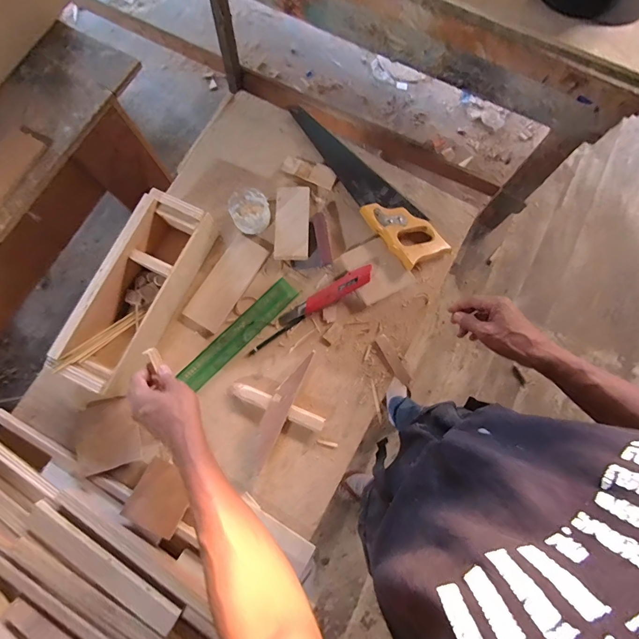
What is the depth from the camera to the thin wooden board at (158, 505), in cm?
53.3
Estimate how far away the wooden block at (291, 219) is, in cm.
63.8
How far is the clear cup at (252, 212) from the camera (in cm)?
62.4
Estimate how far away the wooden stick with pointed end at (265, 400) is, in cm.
57.1
